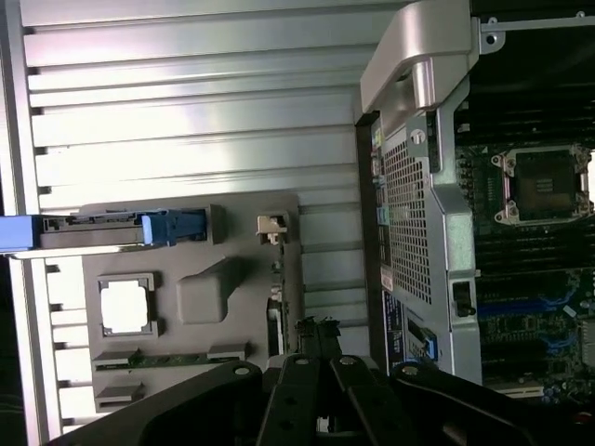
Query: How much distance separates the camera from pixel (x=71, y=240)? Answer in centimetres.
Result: 21.6 cm
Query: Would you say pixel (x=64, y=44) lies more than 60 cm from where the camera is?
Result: No
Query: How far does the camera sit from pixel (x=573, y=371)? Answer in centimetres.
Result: 36.2 cm
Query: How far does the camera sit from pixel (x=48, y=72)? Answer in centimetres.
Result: 36.8 cm
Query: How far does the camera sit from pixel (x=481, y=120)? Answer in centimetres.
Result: 34.9 cm
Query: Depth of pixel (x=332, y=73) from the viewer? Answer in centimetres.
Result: 36.6 cm
